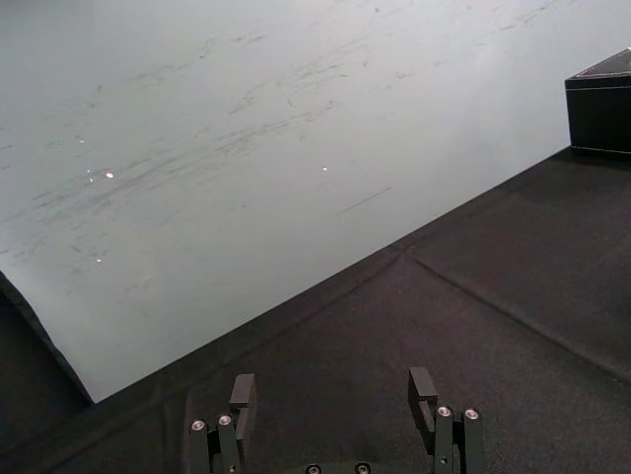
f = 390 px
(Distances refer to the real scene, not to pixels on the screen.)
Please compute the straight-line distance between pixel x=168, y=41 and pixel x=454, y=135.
Approximately 49.6 cm.
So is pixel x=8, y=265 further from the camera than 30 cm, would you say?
Yes.
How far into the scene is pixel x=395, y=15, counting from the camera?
Approximately 61.9 cm.
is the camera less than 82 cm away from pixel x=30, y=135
Yes.
